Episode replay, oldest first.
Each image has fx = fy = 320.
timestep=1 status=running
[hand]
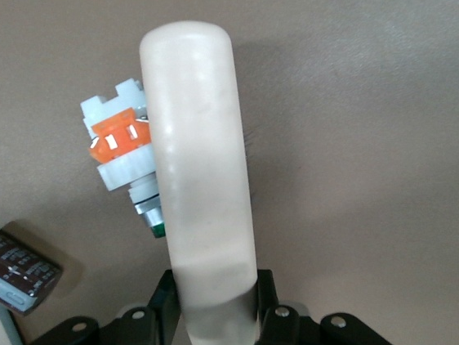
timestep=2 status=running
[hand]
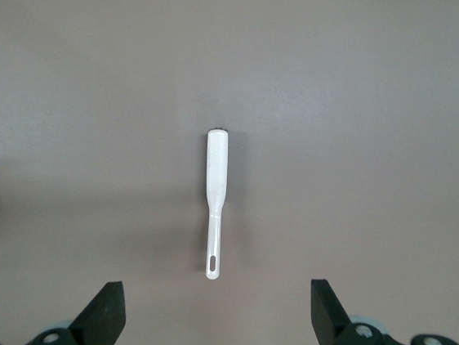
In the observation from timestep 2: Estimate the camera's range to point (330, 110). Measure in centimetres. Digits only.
62.9

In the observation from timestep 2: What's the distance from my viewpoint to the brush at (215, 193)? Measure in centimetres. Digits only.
61.6

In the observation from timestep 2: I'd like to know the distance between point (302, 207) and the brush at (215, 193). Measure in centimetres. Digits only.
18.4

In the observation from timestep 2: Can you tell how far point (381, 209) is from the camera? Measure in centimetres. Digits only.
64.9

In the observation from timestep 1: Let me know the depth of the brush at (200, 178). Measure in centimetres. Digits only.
13.2

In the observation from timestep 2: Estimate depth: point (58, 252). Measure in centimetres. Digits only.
66.5

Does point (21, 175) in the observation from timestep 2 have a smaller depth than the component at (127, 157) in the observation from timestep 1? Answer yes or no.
no

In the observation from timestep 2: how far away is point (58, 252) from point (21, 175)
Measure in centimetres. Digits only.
17.4

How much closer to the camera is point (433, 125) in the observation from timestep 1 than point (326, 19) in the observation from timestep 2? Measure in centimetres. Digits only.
43.7

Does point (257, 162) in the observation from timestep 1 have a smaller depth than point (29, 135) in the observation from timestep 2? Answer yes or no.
yes

